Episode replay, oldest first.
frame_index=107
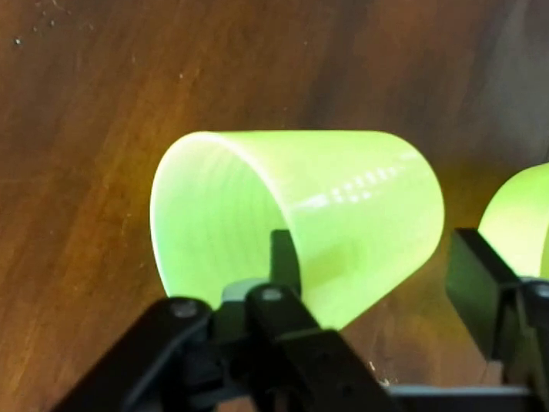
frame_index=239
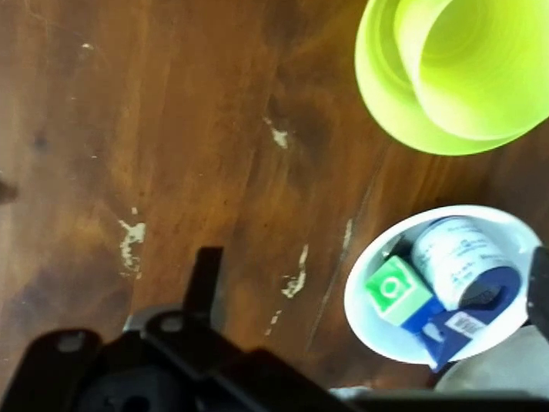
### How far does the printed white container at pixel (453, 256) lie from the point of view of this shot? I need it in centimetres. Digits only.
35.7

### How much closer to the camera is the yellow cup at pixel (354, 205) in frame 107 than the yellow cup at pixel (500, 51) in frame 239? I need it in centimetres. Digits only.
15.1

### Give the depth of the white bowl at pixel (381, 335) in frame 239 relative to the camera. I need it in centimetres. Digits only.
39.6

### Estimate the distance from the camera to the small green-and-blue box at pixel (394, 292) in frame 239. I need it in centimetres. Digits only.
37.5

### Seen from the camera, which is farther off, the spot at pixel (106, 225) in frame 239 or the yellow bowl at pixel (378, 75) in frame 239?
spot at pixel (106, 225) in frame 239

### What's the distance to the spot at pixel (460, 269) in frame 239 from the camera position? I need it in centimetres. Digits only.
35.0

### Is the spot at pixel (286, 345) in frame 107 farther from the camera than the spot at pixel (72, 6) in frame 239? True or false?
false

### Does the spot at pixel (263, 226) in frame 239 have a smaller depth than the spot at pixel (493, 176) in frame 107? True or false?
false

